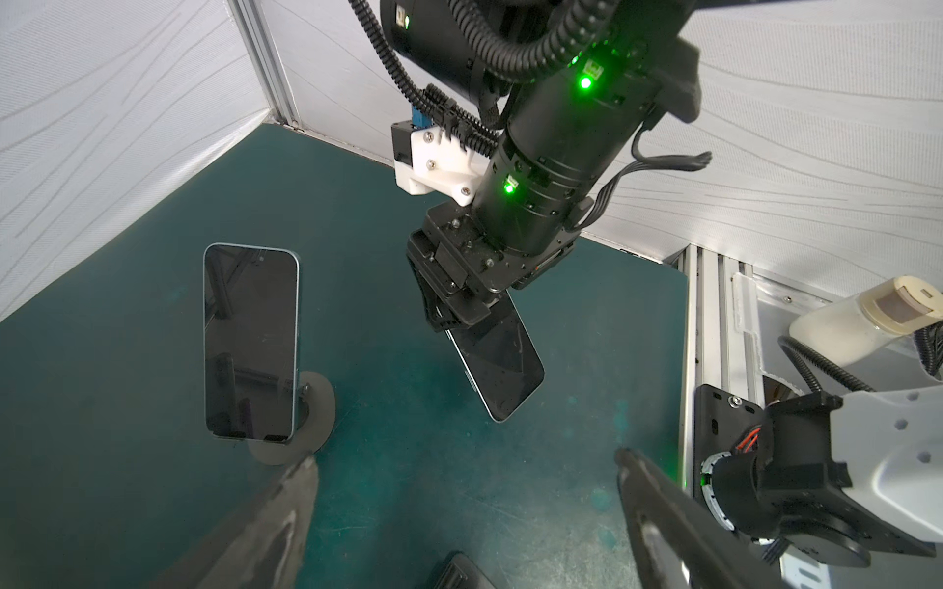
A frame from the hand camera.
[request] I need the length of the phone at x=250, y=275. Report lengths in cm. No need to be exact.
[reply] 14
